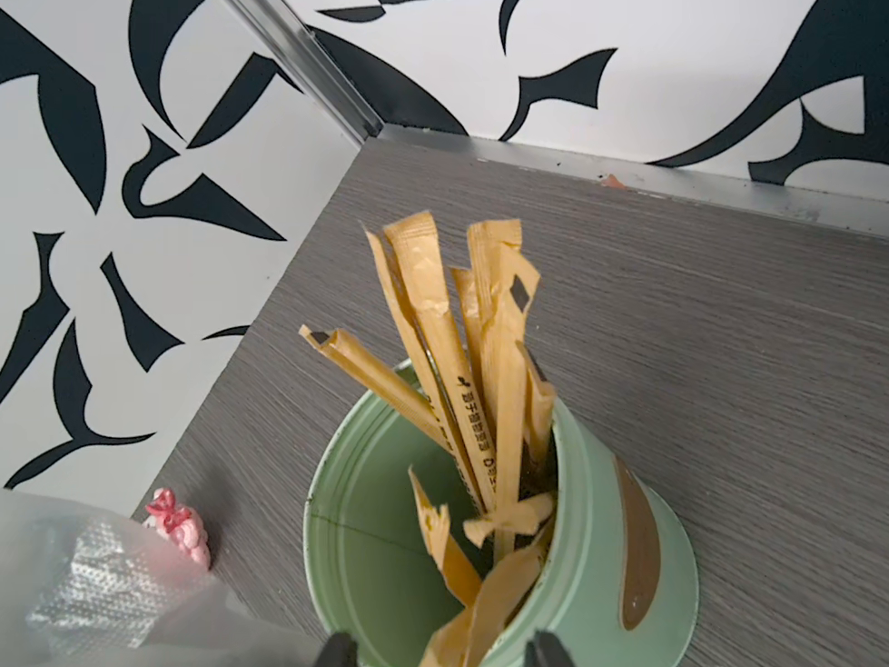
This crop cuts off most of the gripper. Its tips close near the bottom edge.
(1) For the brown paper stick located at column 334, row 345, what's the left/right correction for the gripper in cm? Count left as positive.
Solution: 4.2
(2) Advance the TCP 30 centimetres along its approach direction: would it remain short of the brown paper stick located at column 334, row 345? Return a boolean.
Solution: False
